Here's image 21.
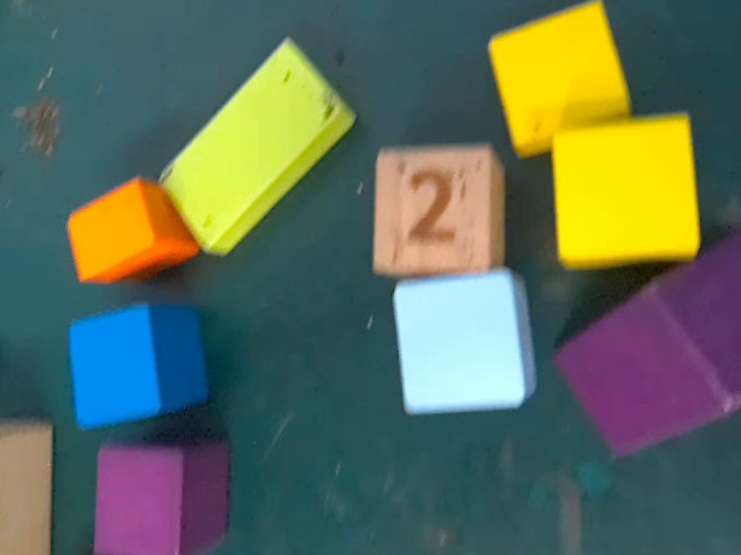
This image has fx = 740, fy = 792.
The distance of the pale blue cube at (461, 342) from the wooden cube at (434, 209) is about 3.2 cm.
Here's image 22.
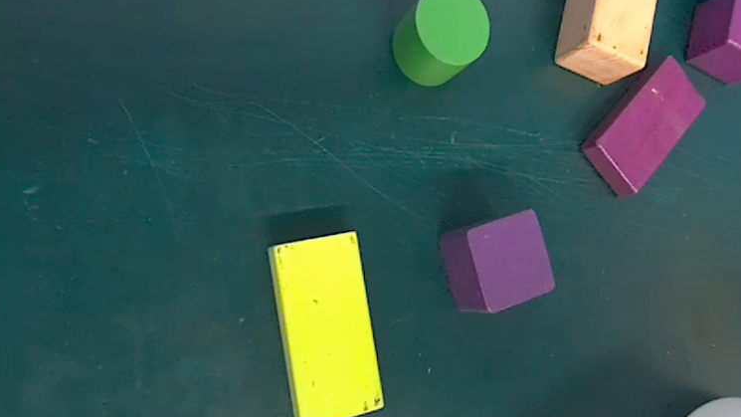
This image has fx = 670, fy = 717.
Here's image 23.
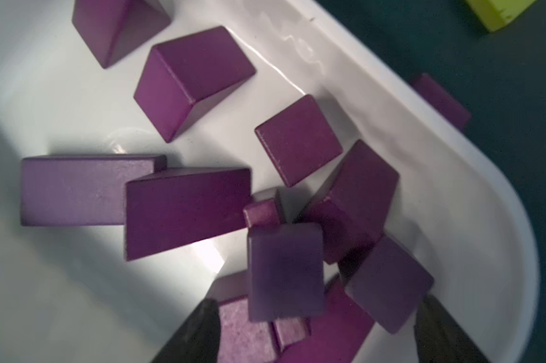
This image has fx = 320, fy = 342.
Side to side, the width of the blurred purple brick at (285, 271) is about 3.0 cm.
